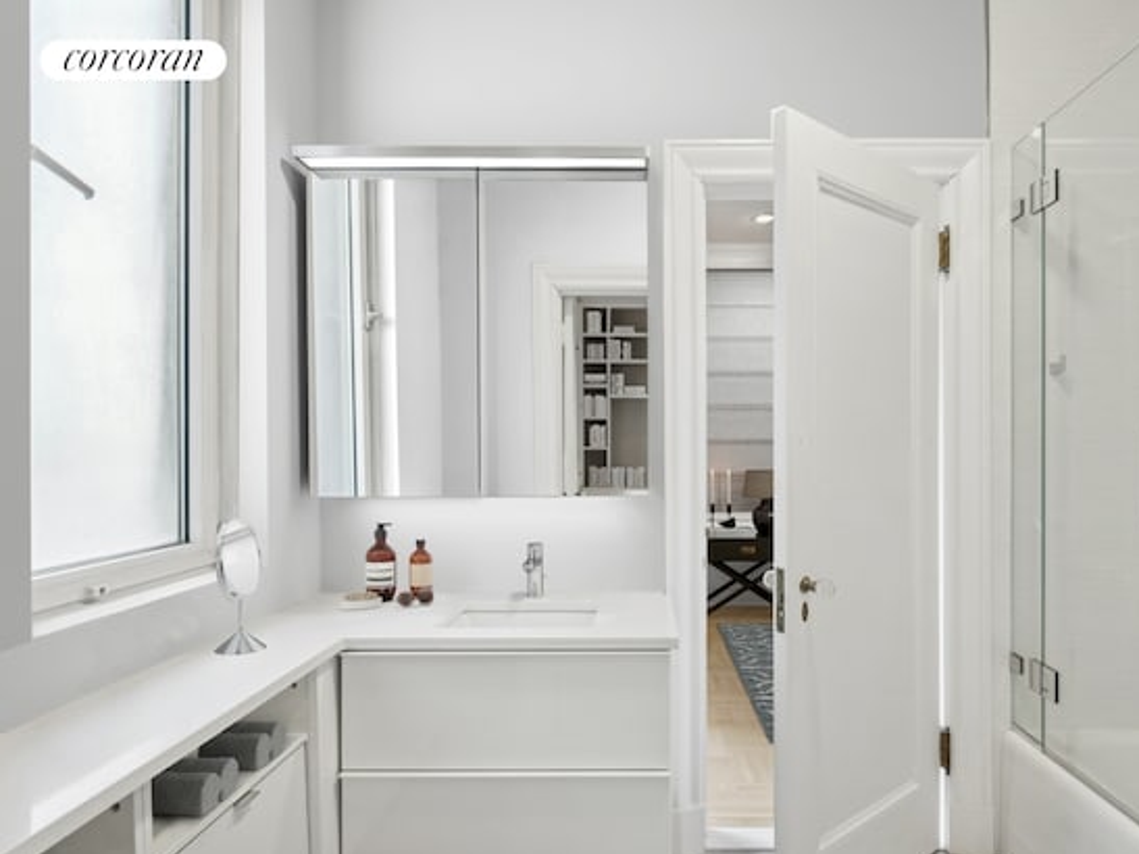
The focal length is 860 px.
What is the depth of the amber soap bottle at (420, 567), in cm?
238.7
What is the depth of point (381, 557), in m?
2.381
